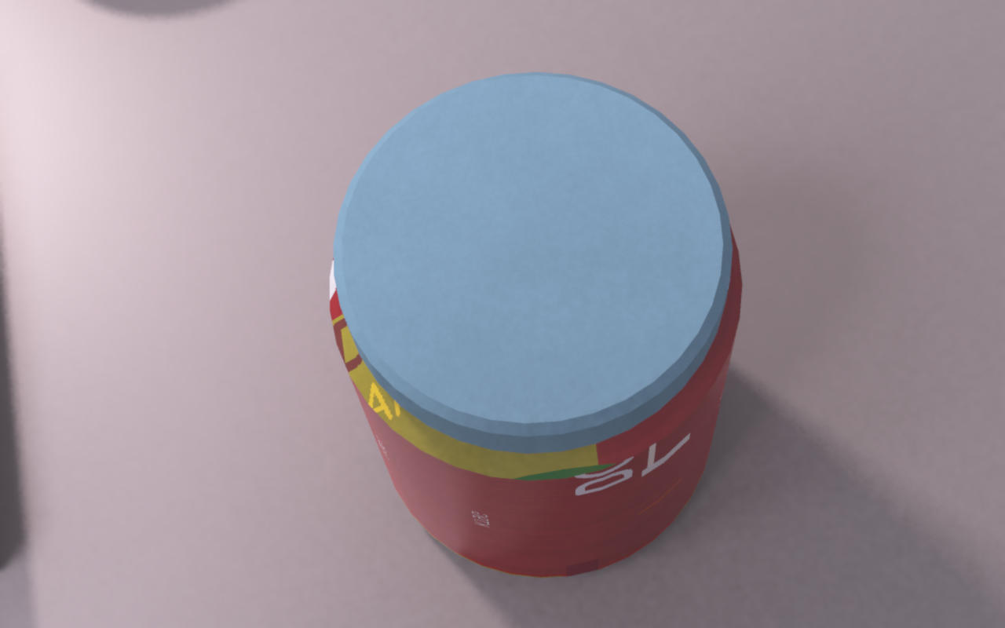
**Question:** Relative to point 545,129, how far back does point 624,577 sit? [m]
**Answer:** 0.078

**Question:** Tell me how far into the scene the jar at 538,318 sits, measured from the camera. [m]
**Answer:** 0.316

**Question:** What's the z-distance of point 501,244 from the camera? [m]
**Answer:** 0.323

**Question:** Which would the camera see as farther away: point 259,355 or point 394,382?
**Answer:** point 259,355

